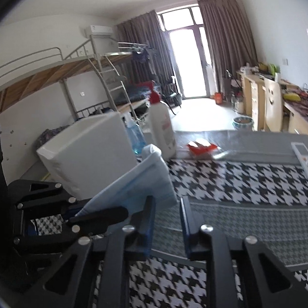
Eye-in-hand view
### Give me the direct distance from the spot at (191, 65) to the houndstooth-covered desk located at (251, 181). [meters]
3.84 m

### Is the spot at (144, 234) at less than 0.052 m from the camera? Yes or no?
no

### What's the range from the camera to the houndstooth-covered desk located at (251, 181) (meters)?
0.25 m

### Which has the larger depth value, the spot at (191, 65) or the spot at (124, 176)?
the spot at (191, 65)

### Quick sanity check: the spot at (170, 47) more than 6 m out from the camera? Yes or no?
no

